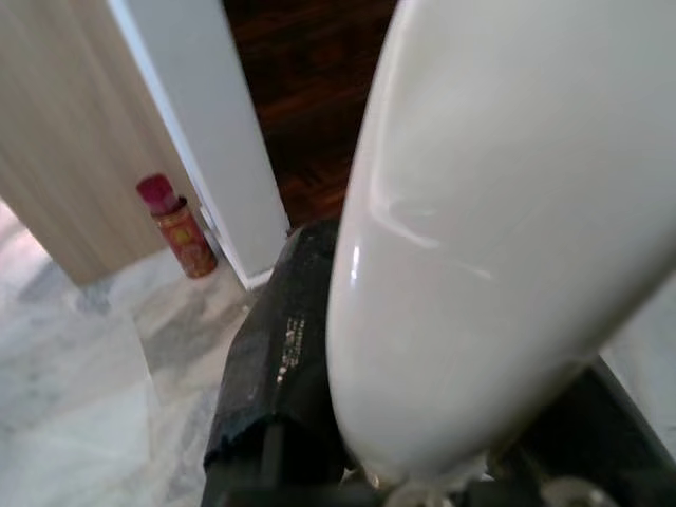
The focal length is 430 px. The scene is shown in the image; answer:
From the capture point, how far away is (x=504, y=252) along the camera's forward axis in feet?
0.200

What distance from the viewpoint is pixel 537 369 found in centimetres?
6.5

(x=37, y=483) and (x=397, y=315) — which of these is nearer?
(x=397, y=315)

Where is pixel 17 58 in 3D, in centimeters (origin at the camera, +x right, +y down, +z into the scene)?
(-71.4, -42.2, 94.5)

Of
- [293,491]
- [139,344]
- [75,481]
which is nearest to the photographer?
[293,491]

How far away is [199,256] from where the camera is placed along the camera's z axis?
1200 millimetres

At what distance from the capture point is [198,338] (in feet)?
3.523

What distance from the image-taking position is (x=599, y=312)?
0.064 meters

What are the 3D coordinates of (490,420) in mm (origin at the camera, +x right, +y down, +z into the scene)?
(23, 26, 64)

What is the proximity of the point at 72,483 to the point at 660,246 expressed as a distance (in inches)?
42.89

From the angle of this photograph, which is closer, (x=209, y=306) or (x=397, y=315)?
(x=397, y=315)

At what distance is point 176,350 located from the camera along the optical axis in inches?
41.62

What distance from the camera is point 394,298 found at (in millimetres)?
68

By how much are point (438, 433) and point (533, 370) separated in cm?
1.7

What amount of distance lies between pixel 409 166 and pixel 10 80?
4.009 feet

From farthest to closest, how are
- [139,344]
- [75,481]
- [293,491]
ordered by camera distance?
1. [139,344]
2. [75,481]
3. [293,491]

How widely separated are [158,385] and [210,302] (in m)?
0.251

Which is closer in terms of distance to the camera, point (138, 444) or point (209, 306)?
point (138, 444)

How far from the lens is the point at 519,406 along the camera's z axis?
2.59 inches

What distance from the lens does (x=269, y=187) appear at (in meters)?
0.936

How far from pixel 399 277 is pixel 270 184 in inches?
35.21

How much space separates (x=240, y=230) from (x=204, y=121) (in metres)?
0.248

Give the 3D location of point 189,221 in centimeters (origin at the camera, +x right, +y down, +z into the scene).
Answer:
(-40.1, -7.5, 113.8)
